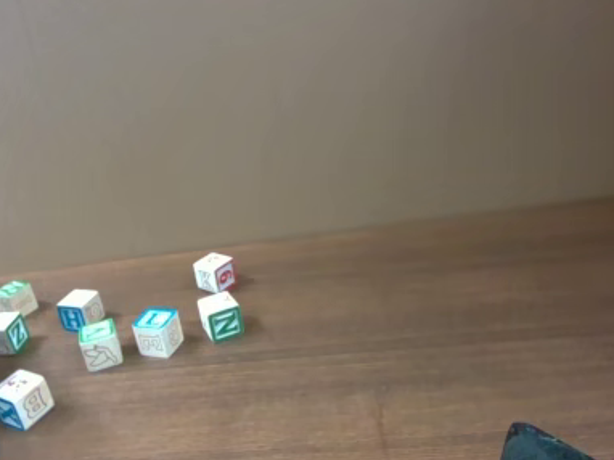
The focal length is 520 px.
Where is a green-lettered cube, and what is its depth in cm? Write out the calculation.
Pixel: (2, 330)
Edges: (3, 312), (3, 354)
Size in the image = 354 − 312 = 42 px
Real size ≈ 3.9 cm
Distance = focal length × real size / size in the image = 520 × 3.9 / 42 = 48.3 cm
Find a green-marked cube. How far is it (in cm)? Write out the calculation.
Pixel: (216, 306)
Edges: (214, 294), (227, 337)
Size in the image = √((227 − 214)² + (337 − 294)²) = 45 px
Real size ≈ 3.9 cm
Distance = focal length × real size / size in the image = 520 × 3.9 / 45 = 45.1 cm
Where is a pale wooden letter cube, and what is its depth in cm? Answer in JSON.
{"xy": [212, 267], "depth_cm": 52.4}
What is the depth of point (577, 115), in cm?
57.2
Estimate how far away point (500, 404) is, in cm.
34.0
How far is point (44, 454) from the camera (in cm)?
36.1
